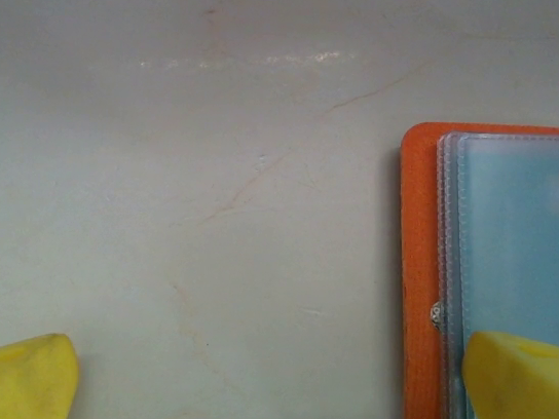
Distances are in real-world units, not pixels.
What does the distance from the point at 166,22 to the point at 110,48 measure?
0.057ft

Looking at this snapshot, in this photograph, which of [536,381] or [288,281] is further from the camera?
[288,281]

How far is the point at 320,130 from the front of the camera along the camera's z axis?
114 mm

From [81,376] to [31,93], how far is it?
75 millimetres

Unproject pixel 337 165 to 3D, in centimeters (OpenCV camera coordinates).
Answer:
(1.6, -1.2, 11.4)

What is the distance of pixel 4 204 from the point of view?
0.10m

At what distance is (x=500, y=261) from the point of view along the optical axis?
0.340ft

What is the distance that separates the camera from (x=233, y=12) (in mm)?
115

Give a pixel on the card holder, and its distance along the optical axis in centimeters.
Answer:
[415, 297], 10.7 centimeters

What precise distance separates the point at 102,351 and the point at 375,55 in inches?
4.37

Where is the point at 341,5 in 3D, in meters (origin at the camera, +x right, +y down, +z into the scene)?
(0.019, -0.061, 0.120)

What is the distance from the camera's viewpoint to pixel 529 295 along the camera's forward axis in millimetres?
104

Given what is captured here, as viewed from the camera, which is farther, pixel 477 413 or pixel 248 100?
pixel 248 100

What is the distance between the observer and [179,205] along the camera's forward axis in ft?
0.35

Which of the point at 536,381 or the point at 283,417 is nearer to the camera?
the point at 536,381

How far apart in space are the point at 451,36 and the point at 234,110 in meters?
0.07

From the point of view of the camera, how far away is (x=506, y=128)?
0.12 metres

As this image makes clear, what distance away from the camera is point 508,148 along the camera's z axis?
10.7cm
